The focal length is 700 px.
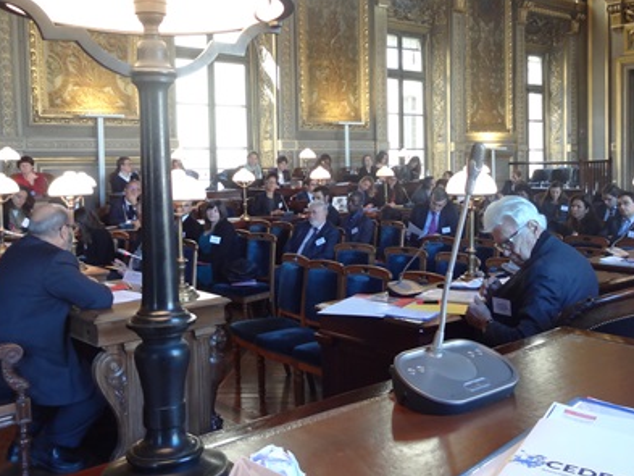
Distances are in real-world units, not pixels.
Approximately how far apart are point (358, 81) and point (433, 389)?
1075cm

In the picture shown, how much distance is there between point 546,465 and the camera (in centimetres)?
90

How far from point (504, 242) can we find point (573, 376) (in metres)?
1.45

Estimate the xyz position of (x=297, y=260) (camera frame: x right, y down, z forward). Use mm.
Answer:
(-116, 138, 4432)

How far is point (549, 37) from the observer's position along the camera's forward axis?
14738 mm

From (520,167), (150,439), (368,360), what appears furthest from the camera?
(520,167)

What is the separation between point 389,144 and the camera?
12375mm

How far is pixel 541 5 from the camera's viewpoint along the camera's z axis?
559 inches

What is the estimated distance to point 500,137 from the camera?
13.6 metres

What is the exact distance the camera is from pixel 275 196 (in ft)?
29.4

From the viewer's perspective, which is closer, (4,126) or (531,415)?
(531,415)

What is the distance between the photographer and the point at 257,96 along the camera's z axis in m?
10.8

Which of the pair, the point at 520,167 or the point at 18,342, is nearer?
the point at 18,342

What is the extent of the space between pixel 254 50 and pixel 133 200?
414cm

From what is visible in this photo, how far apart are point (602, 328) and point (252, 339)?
7.40 feet

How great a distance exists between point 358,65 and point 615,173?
678 centimetres

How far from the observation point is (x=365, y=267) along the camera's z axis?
3908 millimetres

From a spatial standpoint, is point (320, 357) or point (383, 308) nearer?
point (383, 308)

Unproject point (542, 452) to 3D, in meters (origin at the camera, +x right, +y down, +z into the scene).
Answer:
(0.30, 0.28, 0.93)

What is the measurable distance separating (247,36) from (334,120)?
34.2ft

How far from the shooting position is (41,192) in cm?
836

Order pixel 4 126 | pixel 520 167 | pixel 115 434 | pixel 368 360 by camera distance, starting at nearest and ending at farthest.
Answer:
pixel 368 360 < pixel 115 434 < pixel 4 126 < pixel 520 167

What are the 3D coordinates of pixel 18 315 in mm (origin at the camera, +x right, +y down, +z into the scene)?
(-1224, 314, 3028)
